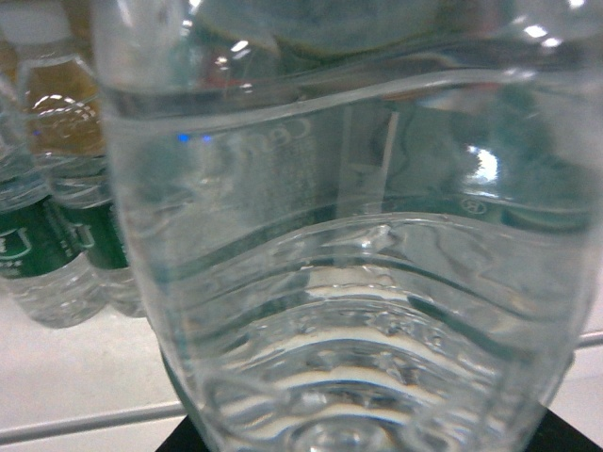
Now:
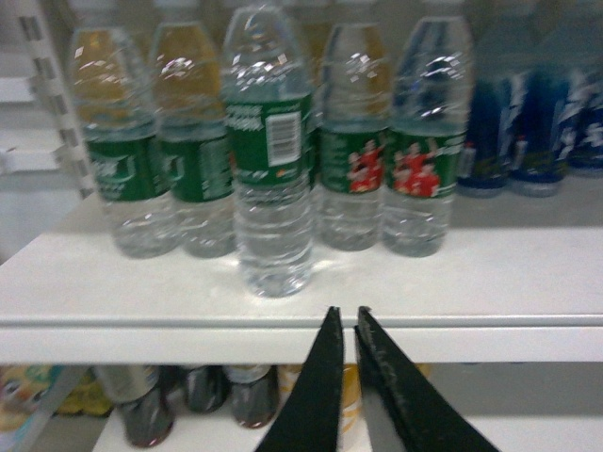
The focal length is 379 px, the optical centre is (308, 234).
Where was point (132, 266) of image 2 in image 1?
[55, 340]
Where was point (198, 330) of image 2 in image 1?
[143, 423]
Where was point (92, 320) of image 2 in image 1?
[10, 433]
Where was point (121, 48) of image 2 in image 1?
out of view
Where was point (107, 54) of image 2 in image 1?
out of view
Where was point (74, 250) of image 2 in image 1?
out of view
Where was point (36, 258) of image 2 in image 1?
out of view
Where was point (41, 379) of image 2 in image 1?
out of view
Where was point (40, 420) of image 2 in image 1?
out of view
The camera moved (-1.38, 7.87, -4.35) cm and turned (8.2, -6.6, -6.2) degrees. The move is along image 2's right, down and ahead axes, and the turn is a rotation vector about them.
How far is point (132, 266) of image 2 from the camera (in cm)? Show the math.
Match in image 1: (55, 340)
Lens distortion: small
Without the rotation = (55, 340) rotated by (-8.2, 6.6, 6.2) degrees = (92, 366)
Parallax in y = 366 - 266 = 100 px
Pixels from centre = 366 - 234 = 132 px
Depth = (focal length * move down - pixels from centre * move ahead) / parallax = (379 * 7.87 - 132 * (-4.35)) / 100 = (2982.73 - (-574.2)) / 100 = 3556.93 / 100 = 35.6 cm
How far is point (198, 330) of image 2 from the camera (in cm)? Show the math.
Match in image 1: (143, 423)
Lens distortion: small
Without the rotation = (143, 423) rotated by (-8.2, 6.6, 6.2) degrees = (159, 467)
Parallax in y = 467 - 330 = 137 px
Pixels from centre = 467 - 234 = 233 px
Depth = (focal length * move down - pixels from centre * move ahead) / parallax = (379 * 7.87 - 233 * (-4.35)) / 137 = (2982.73 - (-1013.55)) / 137 = 3996.28 / 137 = 29.2 cm
